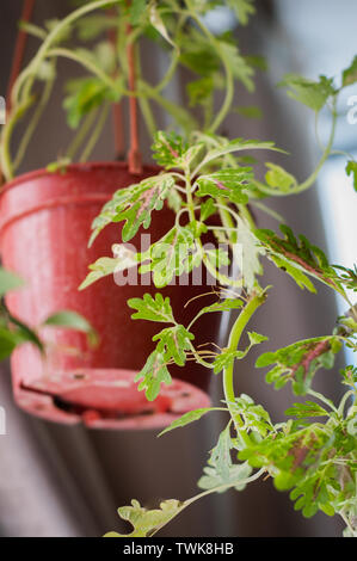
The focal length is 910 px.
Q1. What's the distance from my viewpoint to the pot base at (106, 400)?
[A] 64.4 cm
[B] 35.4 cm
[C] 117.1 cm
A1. [A]

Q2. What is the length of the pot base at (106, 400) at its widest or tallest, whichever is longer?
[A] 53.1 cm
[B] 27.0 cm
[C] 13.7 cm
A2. [C]

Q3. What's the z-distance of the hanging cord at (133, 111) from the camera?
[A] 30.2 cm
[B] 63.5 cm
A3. [B]

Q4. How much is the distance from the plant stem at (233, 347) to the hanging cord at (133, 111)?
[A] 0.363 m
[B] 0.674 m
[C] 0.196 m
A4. [C]

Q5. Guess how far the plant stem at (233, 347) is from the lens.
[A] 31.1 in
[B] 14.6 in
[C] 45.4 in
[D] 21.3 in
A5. [D]

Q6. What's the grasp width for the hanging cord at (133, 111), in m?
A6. 0.005 m.

